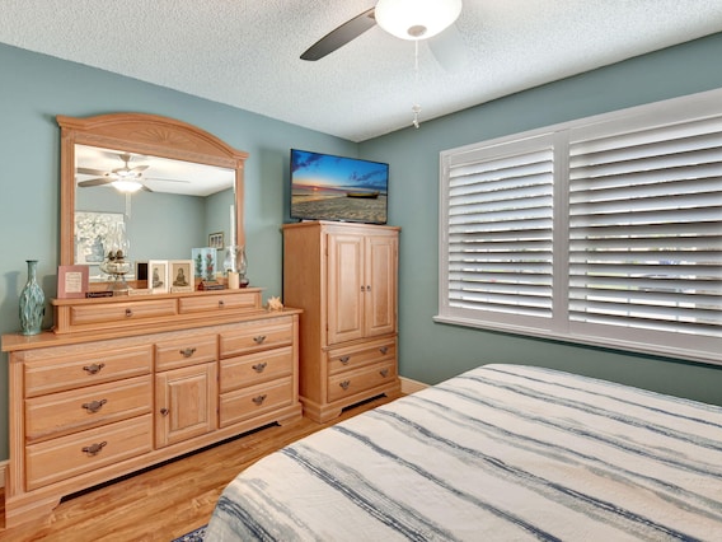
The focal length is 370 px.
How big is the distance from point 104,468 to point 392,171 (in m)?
3.18

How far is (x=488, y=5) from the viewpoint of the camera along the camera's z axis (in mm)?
1827

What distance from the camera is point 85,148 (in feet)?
7.86

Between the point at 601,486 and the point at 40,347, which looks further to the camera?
the point at 40,347

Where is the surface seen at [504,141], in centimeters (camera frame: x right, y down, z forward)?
(110, -99, 287)

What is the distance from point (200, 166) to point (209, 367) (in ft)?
5.00

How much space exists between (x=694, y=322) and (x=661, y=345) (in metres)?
0.21

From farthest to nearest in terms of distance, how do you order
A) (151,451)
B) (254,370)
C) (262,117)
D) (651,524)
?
1. (262,117)
2. (254,370)
3. (151,451)
4. (651,524)

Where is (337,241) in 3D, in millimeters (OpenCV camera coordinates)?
(-195, -249, 3113)

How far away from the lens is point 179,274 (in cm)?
272

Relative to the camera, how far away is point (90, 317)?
2.23 metres

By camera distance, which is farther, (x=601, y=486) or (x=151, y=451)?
(x=151, y=451)

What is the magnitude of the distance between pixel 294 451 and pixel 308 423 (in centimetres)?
191

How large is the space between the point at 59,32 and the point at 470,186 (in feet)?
9.27

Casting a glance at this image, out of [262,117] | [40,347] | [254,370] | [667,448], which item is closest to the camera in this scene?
[667,448]

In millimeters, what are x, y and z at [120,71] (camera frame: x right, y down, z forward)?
(-1601, -1323, 2483)

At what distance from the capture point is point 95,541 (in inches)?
69.0

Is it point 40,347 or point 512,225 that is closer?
point 40,347

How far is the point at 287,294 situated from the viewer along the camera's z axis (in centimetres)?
335

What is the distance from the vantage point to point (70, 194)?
2333 millimetres

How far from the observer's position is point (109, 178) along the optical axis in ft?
8.21

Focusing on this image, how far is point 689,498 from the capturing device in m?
1.00

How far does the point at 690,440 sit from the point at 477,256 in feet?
6.24
